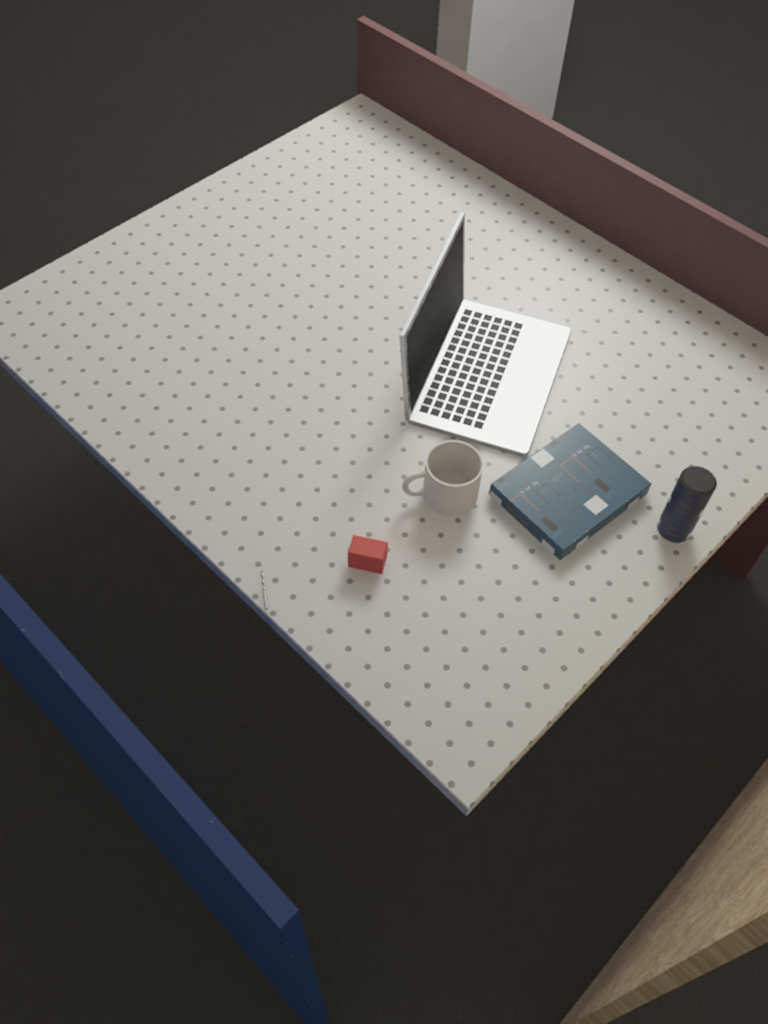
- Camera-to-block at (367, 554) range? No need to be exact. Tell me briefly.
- That's 1.4 m.
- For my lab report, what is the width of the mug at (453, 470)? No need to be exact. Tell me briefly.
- I'd put it at 0.1 m.
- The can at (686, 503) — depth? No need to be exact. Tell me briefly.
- About 1.3 m.
